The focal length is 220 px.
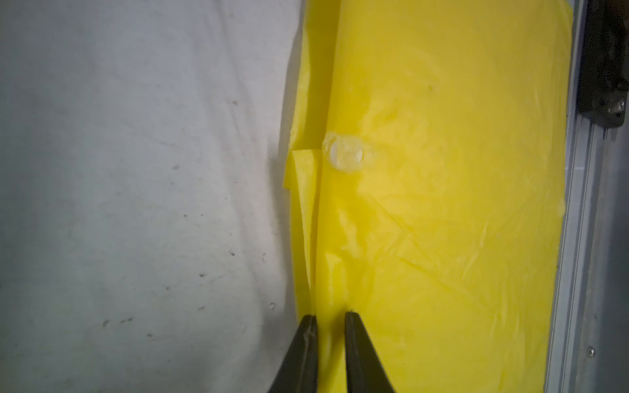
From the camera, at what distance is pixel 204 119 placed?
0.079 m

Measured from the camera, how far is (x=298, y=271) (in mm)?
95

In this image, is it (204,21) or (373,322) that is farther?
(373,322)

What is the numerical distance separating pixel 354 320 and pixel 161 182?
0.085 m

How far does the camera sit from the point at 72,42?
0.065m

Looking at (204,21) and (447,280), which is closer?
(204,21)

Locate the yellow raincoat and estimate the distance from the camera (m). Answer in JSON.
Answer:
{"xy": [442, 203], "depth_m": 0.119}

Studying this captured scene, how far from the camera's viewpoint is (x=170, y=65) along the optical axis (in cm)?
7.5

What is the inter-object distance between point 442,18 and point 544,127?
0.125 meters

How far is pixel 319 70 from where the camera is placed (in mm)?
90

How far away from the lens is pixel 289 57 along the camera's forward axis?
0.089 metres

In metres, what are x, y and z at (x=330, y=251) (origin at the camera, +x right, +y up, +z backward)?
(0.003, -0.021, -0.089)

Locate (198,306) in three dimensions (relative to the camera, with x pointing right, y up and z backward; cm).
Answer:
(-4.7, -3.8, -8.2)

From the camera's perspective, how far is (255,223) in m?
0.089

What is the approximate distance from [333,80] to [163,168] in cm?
7.1

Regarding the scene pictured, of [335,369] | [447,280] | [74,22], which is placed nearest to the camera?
[74,22]

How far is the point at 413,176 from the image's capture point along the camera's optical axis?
10.8 centimetres
